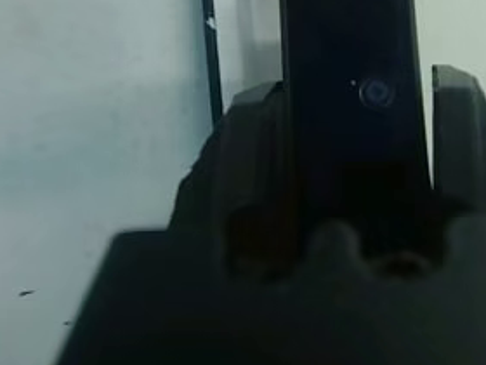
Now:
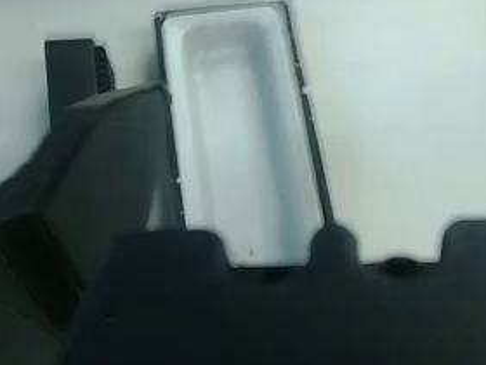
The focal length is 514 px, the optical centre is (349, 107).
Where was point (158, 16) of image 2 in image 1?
out of view
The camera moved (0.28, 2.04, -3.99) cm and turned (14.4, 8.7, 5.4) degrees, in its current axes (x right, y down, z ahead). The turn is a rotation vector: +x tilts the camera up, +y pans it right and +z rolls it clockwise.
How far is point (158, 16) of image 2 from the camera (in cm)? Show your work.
Same point in image 1: out of view, so can't triangulate
Depth ≈ 18.2 cm
